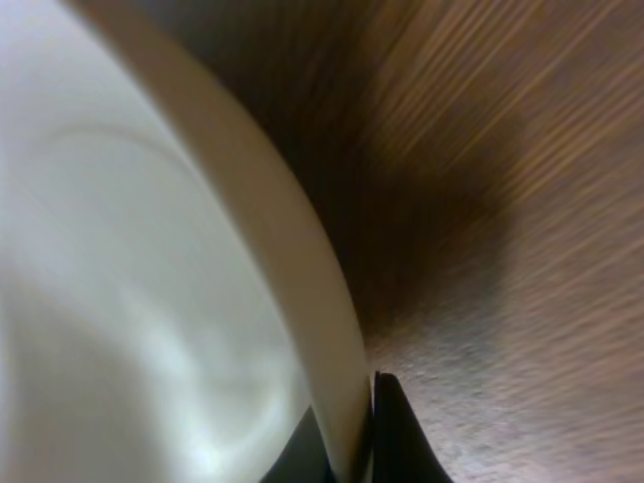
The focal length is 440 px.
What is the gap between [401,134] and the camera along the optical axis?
96 millimetres

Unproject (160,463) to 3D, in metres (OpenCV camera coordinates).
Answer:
(-0.055, 0.077, 0.153)

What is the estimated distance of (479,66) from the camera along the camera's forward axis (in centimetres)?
8.0

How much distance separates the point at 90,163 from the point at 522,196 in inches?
4.59

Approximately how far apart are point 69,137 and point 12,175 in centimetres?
3.0

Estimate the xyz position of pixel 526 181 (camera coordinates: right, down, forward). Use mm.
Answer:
(40, -12, 83)

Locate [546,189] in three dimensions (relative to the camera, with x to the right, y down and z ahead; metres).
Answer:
(0.044, -0.010, 0.081)

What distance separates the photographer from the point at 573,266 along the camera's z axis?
84 millimetres

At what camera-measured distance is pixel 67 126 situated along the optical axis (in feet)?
0.414

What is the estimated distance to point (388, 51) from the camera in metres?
0.090

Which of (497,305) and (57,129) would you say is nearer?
(497,305)

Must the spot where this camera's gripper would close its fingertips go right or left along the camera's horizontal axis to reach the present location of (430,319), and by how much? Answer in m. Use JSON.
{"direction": "right", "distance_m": 0.022}

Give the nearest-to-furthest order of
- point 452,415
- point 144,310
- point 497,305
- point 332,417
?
point 332,417
point 497,305
point 452,415
point 144,310

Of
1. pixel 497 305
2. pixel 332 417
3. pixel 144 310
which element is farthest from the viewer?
pixel 144 310

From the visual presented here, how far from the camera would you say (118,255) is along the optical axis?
0.454ft

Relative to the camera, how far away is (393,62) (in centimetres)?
9.0

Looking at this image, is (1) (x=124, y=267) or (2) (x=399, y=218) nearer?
(2) (x=399, y=218)

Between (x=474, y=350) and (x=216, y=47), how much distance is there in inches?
4.11

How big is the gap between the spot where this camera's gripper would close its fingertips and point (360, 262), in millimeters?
37

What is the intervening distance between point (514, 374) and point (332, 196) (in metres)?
0.063

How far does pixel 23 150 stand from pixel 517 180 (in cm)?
14.0

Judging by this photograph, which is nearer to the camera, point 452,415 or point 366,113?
point 366,113

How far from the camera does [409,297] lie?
112 mm

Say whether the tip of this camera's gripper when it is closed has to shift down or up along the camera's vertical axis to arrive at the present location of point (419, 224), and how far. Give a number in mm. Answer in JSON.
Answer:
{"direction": "up", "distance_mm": 38}

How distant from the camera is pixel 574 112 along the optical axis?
0.241 feet

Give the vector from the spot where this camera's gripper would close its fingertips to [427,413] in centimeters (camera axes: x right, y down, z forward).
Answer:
(2.5, 1.6, 3.0)

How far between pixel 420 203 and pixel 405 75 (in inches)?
1.10
